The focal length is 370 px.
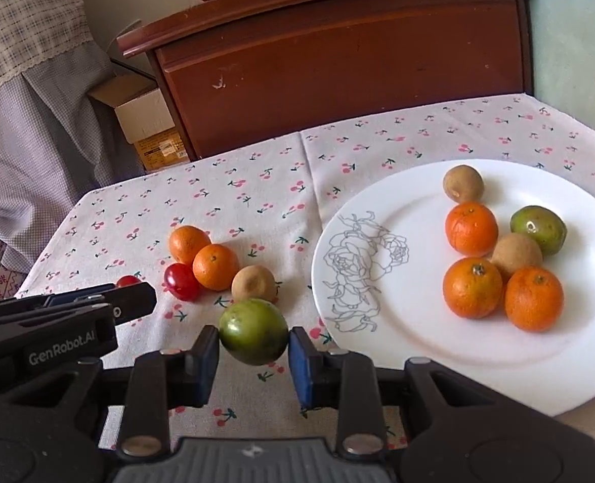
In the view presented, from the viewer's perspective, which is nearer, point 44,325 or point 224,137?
point 44,325

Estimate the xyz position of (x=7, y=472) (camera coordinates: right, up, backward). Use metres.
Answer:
(-0.043, -0.036, -0.037)

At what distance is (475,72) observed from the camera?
0.38 metres

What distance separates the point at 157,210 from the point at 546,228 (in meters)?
0.32

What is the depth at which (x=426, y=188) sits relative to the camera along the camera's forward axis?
10.20 inches

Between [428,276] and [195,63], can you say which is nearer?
[428,276]

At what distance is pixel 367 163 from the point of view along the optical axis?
1.020ft

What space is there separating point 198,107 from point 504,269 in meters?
0.37

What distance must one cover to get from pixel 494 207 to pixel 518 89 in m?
0.27

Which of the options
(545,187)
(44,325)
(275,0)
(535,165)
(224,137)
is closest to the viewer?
(44,325)

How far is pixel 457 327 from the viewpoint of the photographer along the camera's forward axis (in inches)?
6.74

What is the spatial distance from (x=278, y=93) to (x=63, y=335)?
0.36 metres

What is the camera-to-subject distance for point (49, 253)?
33.4 cm

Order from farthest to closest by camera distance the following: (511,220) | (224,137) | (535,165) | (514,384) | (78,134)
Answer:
(78,134) > (224,137) > (535,165) > (511,220) > (514,384)

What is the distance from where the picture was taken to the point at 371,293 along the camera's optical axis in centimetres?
19.7

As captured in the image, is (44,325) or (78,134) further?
(78,134)

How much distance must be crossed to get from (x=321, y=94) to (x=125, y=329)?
0.32 metres

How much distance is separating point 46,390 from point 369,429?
7.0 cm

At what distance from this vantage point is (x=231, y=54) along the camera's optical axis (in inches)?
14.75

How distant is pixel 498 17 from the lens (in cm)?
33.2

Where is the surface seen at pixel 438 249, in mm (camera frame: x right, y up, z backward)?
(86, -4, -217)

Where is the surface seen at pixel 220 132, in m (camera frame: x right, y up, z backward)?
(-0.090, 0.132, -0.433)

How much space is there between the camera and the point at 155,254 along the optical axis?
0.29 m
